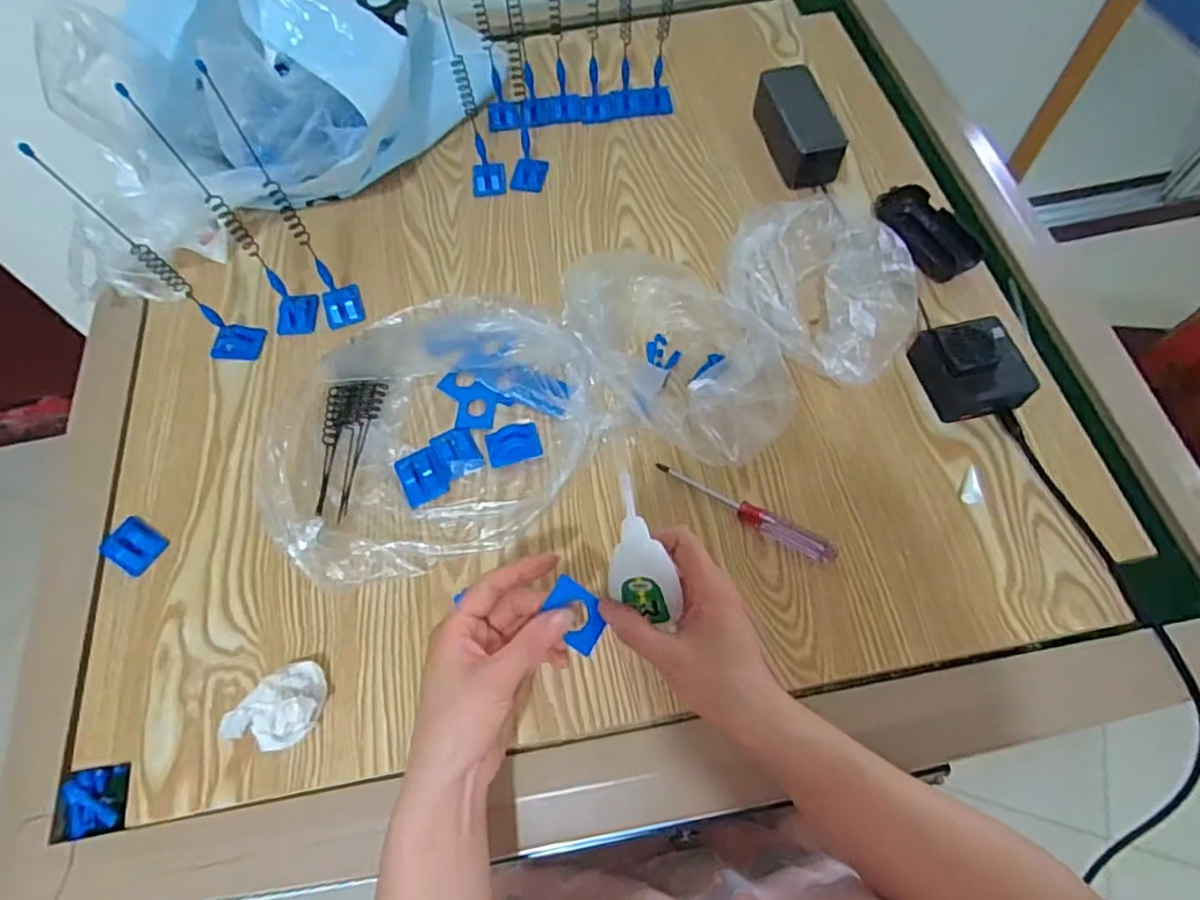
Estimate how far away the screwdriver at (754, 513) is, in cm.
50.9
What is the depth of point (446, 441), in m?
0.505
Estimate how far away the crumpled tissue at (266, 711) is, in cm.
43.5
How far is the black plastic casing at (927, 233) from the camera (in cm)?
62.5
